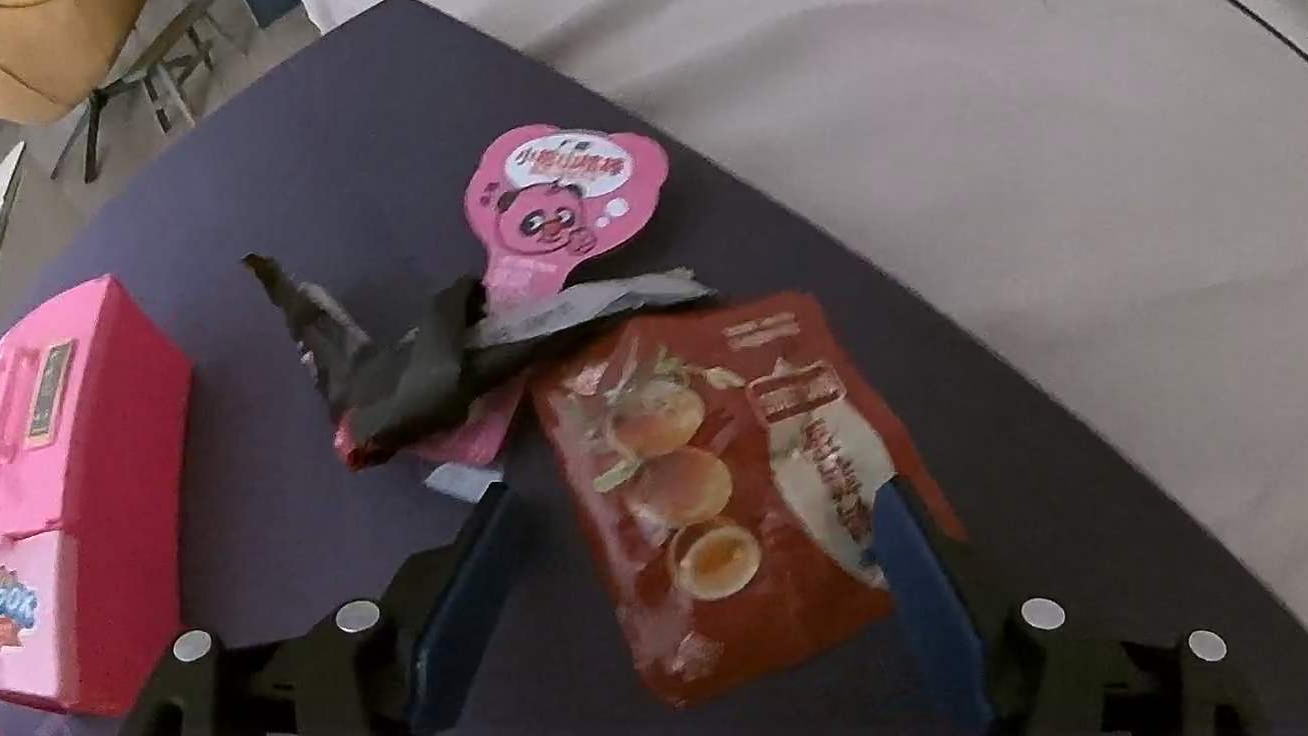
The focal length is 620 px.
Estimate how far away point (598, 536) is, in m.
0.110
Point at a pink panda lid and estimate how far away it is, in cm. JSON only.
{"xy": [556, 195], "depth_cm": 15.0}
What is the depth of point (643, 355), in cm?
12.3
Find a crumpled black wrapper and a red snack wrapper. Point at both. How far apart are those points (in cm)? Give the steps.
Crumpled black wrapper: at (418, 365), depth ≈ 11.5 cm
Red snack wrapper: at (725, 484), depth ≈ 10.9 cm
Gap in the image plane ≈ 6.4 cm
Depth gap = 11.5 − 10.9 = 0.6 cm
Straight-line distance = √(gap in the image plane² + depth gap²) = √(6.4² + 0.6²) = 6.4 cm
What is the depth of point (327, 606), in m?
0.110
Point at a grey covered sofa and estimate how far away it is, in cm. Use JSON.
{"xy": [897, 14], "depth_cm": 26.5}
